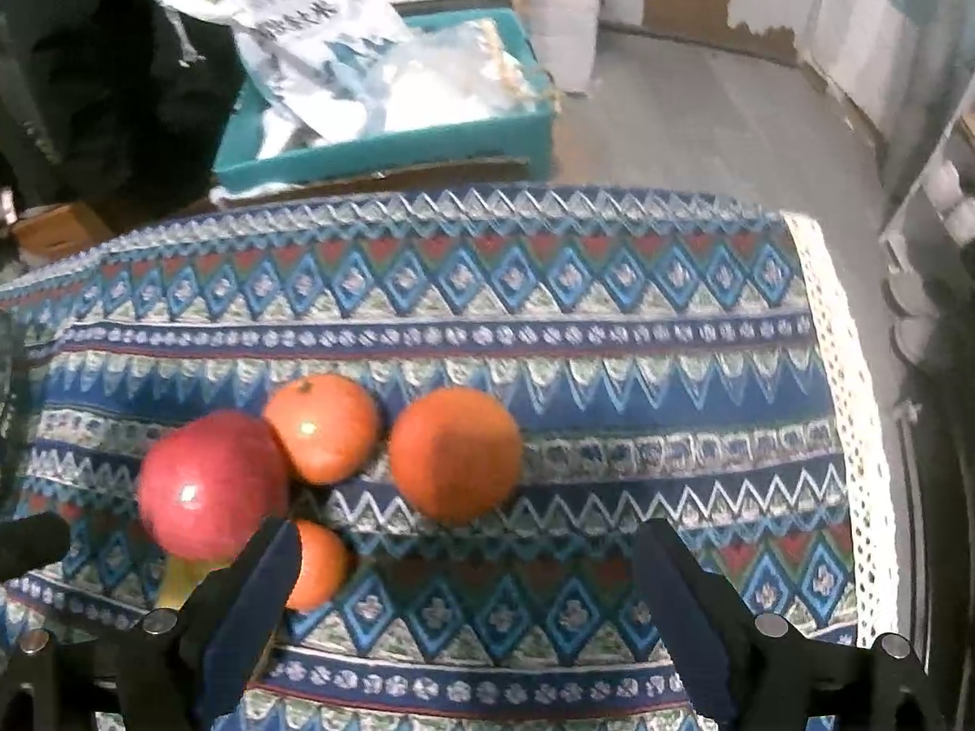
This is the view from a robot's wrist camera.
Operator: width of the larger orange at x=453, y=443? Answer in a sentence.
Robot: I'd say 2.5in.
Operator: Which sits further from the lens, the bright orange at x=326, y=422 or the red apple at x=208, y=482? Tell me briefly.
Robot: Looks like the bright orange.
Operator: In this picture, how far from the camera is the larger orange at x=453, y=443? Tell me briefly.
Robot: Around 8.8in.
